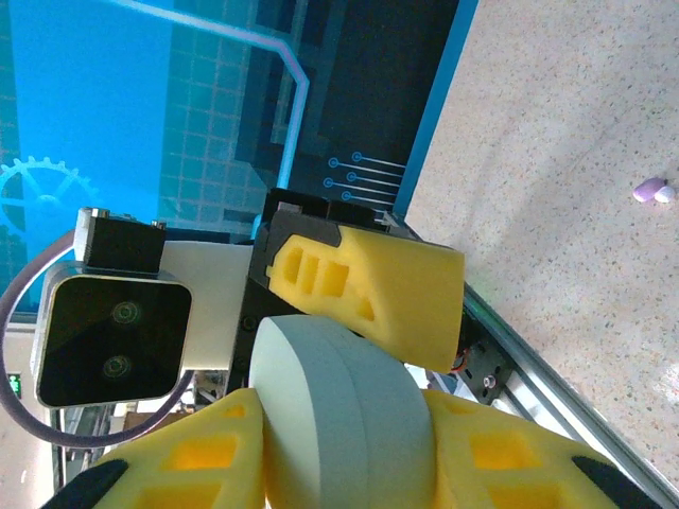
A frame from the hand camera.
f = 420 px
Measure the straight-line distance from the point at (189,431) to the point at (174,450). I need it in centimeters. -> About 0.4 cm.
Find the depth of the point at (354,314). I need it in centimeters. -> About 9.5 cm.
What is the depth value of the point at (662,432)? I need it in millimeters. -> About 305 mm.
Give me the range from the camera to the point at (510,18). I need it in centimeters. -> About 51.9 cm.
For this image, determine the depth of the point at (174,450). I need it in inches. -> About 2.8 in.
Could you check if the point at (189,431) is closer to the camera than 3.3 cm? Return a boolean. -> False
